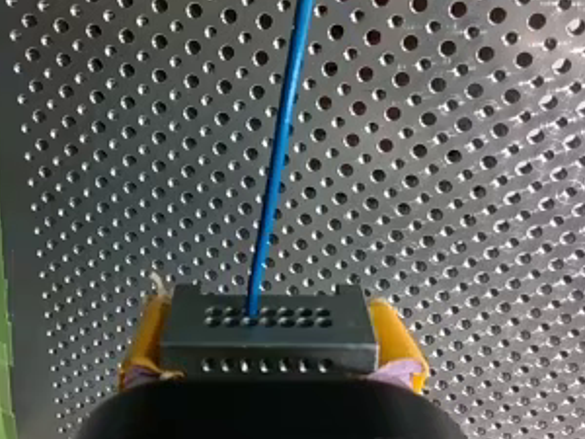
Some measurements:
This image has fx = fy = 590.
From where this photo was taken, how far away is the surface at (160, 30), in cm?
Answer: It's about 33.8 cm away.
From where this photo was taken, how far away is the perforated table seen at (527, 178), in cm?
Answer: It's about 35.6 cm away.
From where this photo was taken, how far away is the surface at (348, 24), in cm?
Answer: It's about 32.4 cm away.
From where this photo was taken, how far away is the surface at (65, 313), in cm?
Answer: It's about 46.2 cm away.
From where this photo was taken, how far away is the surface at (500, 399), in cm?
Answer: It's about 44.7 cm away.
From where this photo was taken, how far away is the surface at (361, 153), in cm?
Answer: It's about 36.1 cm away.
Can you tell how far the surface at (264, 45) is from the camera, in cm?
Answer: Maybe 33.5 cm.
